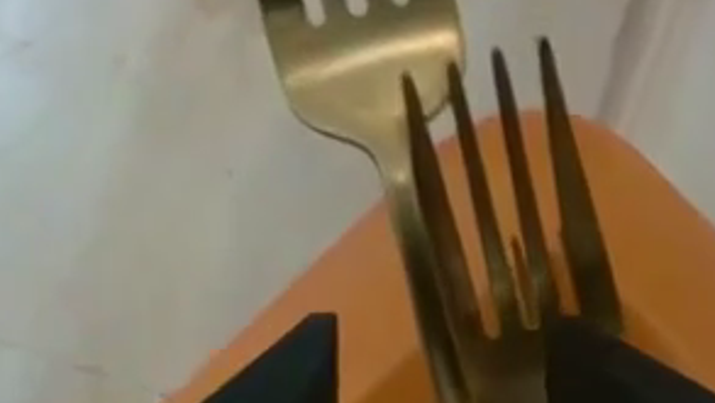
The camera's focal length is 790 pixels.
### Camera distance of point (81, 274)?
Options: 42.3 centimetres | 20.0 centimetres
20.0 centimetres

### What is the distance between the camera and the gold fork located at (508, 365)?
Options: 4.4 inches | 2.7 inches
4.4 inches

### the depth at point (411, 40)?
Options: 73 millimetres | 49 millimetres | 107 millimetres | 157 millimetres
107 millimetres

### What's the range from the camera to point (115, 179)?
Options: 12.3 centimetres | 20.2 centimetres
20.2 centimetres

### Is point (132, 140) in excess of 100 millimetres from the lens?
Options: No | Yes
Yes

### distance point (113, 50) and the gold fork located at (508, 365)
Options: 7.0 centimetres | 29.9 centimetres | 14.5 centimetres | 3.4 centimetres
14.5 centimetres

